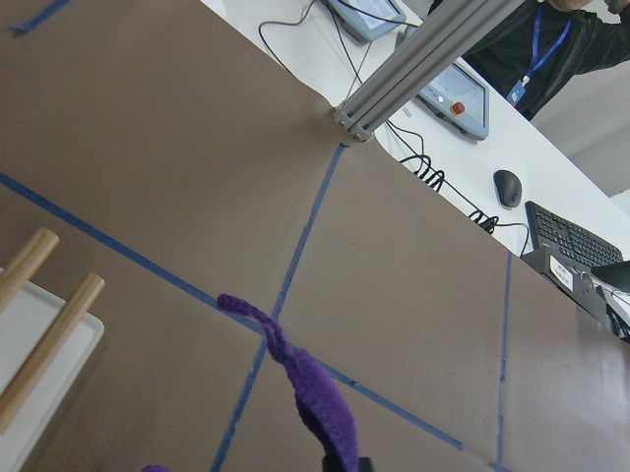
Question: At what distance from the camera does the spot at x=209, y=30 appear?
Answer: 70.0 cm

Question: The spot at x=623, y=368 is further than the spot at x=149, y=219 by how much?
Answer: 27.4 cm

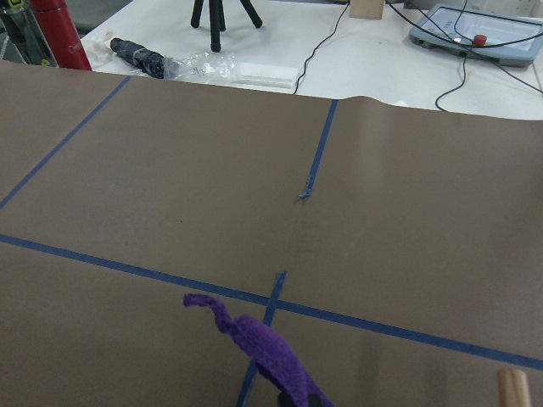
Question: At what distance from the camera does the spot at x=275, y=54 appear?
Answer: 101.4 cm

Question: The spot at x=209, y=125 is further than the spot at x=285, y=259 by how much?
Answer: 18.8 cm

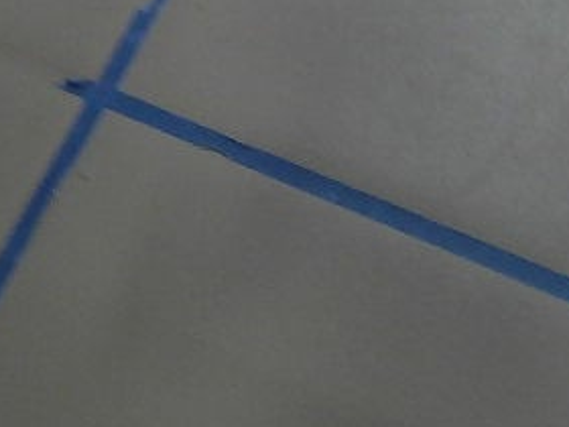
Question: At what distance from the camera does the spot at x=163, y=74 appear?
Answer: 42.0 cm

